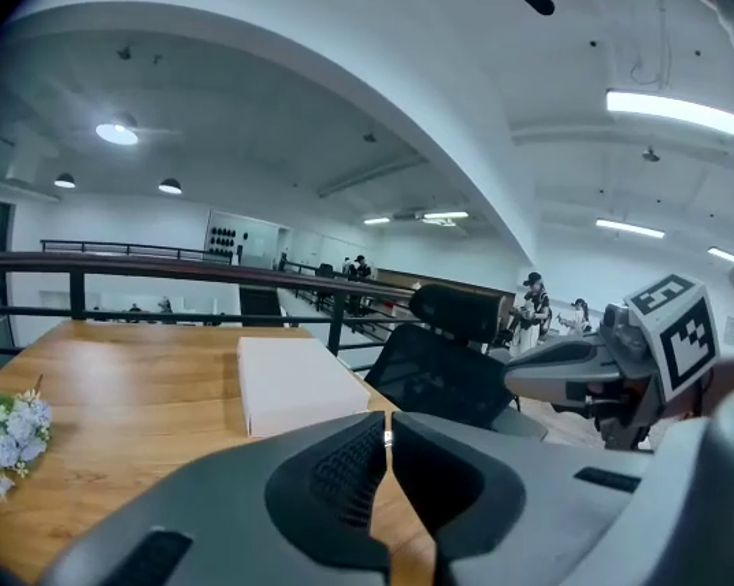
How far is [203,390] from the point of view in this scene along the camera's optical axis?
1.201ft

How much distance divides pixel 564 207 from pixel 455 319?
4.475 m

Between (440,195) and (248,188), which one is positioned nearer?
(440,195)

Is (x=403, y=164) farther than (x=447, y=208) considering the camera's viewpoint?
No

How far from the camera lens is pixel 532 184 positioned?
2.784 metres

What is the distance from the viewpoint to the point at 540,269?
3.729m

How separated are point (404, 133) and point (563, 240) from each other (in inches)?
177.46

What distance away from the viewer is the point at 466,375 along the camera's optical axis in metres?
0.566

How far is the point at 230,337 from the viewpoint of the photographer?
662mm

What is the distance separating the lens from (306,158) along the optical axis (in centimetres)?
426.5

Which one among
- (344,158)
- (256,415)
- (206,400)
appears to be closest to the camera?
(256,415)

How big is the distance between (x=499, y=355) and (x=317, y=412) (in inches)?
46.93

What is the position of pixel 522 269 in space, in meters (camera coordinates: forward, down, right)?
(3.994, -0.620, 3.525)

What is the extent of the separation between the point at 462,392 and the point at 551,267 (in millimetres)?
4881

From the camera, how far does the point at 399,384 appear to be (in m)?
0.694

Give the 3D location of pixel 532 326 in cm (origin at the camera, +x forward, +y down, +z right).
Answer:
(227.2, 42.0, 222.2)

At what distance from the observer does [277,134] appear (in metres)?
3.419

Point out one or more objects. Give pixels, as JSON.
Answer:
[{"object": "railing", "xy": [158, 264]}]
